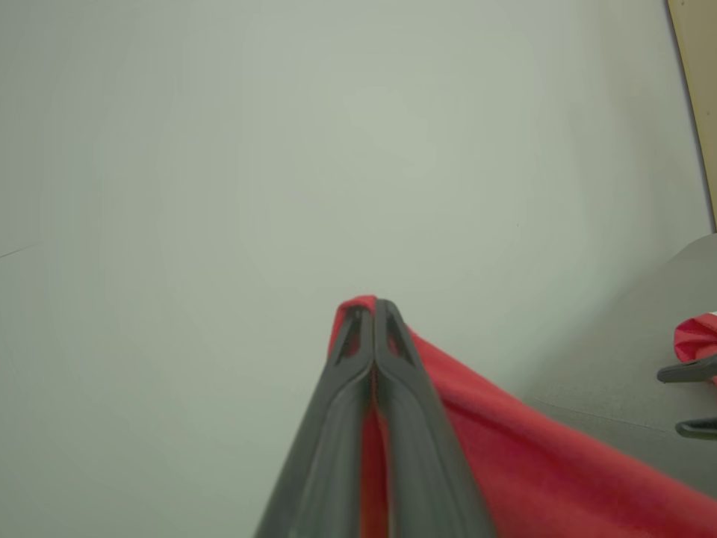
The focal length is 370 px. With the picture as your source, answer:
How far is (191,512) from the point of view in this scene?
607 mm

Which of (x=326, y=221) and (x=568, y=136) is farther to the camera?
(x=568, y=136)

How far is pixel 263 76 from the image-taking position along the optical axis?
2.317 ft

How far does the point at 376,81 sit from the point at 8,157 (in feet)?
2.177

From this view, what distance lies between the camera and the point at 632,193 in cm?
120.7

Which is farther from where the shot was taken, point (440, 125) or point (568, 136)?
point (568, 136)

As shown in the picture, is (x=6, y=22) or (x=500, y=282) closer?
(x=6, y=22)

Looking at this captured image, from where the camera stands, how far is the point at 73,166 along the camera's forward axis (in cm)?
57.1

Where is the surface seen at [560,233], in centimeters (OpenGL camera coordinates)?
(60.3, 10.7, -104.3)

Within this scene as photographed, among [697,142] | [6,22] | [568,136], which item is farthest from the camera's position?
[697,142]

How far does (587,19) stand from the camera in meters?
1.136

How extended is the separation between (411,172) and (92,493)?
0.838 m

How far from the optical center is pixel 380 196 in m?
0.799

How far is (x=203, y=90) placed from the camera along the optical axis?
0.661 metres

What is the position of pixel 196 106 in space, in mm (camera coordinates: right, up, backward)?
(-282, 285, -655)

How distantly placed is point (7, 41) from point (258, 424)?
72.5 centimetres

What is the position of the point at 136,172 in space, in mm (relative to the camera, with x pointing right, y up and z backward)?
(-361, 158, -608)

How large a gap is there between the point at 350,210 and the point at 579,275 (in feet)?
2.560

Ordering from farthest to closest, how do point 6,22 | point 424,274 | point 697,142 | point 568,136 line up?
point 697,142 > point 568,136 > point 424,274 > point 6,22

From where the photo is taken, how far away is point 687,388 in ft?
1.615

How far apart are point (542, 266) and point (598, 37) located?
2.719ft

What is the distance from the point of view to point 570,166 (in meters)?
1.072

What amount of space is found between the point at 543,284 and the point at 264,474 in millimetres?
857
